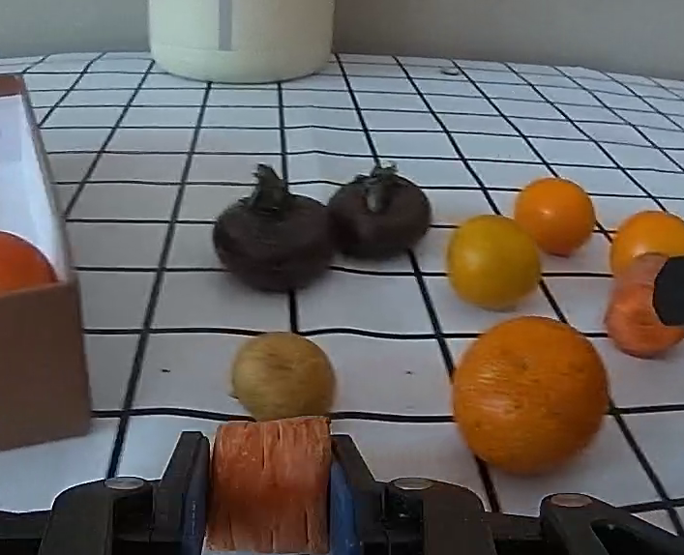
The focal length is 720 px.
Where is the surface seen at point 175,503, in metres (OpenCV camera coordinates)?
(-0.025, 0.035, 0.105)

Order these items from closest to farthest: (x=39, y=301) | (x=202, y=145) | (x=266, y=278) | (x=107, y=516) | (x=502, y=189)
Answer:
(x=107, y=516), (x=39, y=301), (x=266, y=278), (x=502, y=189), (x=202, y=145)

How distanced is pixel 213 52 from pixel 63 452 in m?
0.338

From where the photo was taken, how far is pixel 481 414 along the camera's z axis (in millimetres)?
165

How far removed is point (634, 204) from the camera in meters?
0.339

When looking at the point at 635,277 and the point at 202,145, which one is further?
the point at 202,145

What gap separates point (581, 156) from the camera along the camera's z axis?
391 millimetres

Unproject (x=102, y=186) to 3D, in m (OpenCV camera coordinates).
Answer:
(-0.108, -0.042, 0.315)

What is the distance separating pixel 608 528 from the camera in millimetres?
88

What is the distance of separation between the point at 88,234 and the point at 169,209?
0.038 metres

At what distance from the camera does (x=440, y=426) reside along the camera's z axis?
0.626 ft

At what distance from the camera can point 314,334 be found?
22.6 centimetres

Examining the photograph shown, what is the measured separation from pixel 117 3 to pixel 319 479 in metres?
0.512

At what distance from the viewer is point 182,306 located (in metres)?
0.234

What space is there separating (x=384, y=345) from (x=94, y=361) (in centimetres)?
8.8

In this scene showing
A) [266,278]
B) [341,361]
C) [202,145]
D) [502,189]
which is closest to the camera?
[341,361]

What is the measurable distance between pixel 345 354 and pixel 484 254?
0.185 feet

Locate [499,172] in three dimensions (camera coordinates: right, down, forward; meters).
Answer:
(0.080, -0.053, 0.358)

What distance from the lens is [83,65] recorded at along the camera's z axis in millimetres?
494

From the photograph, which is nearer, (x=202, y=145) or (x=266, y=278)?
(x=266, y=278)

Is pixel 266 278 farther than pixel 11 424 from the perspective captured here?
Yes

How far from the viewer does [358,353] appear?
21.9 cm

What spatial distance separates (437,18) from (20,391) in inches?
19.65
